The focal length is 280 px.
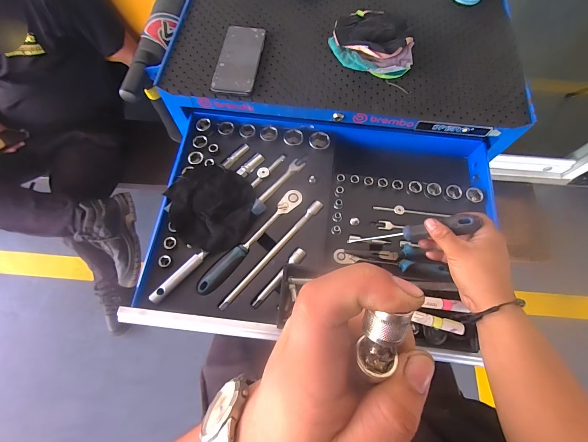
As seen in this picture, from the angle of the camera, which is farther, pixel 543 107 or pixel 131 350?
pixel 543 107

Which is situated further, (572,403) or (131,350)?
(131,350)

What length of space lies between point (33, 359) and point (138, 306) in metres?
1.379

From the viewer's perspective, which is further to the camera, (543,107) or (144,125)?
(543,107)

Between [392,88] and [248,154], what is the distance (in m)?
0.291

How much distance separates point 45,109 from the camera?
82.3cm

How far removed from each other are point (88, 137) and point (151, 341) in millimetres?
895

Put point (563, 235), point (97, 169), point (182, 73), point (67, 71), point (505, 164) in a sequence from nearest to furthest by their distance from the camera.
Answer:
point (182, 73) < point (67, 71) < point (97, 169) < point (505, 164) < point (563, 235)

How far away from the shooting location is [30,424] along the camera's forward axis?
1207mm

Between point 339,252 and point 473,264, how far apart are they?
7.86 inches

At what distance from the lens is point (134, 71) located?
0.553 meters

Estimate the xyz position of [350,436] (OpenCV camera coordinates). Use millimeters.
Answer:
(24, 90, 119)

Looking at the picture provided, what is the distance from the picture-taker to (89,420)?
118.4cm

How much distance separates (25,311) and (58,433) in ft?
1.851

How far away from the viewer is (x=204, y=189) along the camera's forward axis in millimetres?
503

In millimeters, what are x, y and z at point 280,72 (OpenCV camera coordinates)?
(-25, -277, 525)

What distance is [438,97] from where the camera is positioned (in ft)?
1.664

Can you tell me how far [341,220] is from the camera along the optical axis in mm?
510

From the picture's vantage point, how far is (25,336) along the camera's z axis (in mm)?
1309

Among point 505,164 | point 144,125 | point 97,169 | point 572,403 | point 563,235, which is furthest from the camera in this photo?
point 563,235

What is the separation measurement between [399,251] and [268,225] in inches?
9.07

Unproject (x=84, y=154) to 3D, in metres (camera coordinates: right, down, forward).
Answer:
(-0.696, -0.220, 0.935)

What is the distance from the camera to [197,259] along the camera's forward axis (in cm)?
47.0
